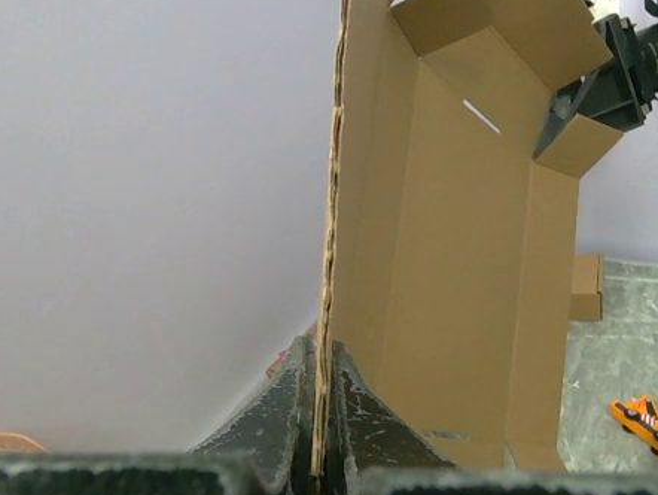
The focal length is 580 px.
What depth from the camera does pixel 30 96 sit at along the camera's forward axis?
23.69 inches

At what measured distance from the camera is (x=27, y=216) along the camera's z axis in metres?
0.615

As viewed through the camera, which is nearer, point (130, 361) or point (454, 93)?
point (454, 93)

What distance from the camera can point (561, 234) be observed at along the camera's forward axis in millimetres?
523

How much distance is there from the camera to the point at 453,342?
15.83 inches

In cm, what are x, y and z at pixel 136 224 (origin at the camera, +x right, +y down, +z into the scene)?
(-23.7, -2.8, 71.8)

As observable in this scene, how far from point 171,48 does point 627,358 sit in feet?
2.274

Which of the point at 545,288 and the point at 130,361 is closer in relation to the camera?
the point at 545,288

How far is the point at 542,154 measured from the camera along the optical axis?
515 mm

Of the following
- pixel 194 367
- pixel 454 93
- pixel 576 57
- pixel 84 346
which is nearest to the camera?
pixel 454 93

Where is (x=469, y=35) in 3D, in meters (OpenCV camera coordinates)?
(0.102, -0.153, 0.429)

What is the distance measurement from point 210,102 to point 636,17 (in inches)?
21.59

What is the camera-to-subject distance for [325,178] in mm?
974

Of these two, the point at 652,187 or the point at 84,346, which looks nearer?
the point at 84,346

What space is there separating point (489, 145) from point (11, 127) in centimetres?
46.6

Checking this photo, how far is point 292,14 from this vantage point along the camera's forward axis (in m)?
0.859

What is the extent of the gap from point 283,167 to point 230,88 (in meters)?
0.152

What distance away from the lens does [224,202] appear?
81.9cm

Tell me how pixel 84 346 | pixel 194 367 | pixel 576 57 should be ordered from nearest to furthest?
1. pixel 576 57
2. pixel 84 346
3. pixel 194 367

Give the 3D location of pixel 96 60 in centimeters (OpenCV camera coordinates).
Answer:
(-25.6, -20.5, 64.8)

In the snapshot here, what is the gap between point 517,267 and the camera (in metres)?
0.485

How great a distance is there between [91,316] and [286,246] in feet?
1.100

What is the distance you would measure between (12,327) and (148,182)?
0.747ft
